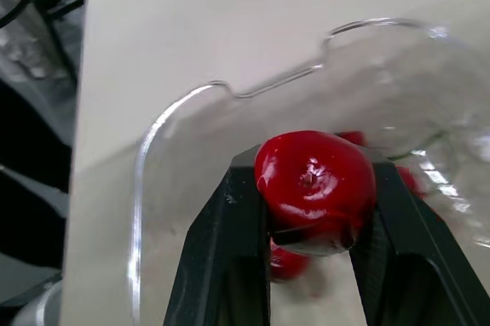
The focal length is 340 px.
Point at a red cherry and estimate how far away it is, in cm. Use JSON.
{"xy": [315, 178], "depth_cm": 6.6}
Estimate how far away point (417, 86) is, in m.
0.205
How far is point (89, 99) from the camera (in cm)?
30.4
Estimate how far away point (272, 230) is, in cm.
6.7
